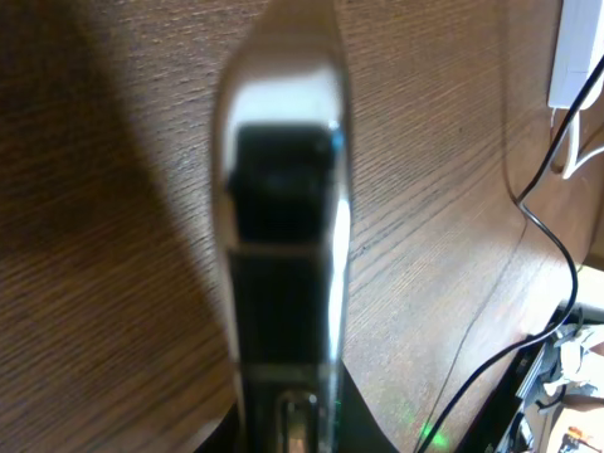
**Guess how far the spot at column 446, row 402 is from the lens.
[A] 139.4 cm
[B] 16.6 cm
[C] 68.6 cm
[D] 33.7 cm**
D

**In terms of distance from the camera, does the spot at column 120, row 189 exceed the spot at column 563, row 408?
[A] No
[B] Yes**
A

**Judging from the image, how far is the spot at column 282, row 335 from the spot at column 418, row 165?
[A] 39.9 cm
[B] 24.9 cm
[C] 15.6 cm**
C

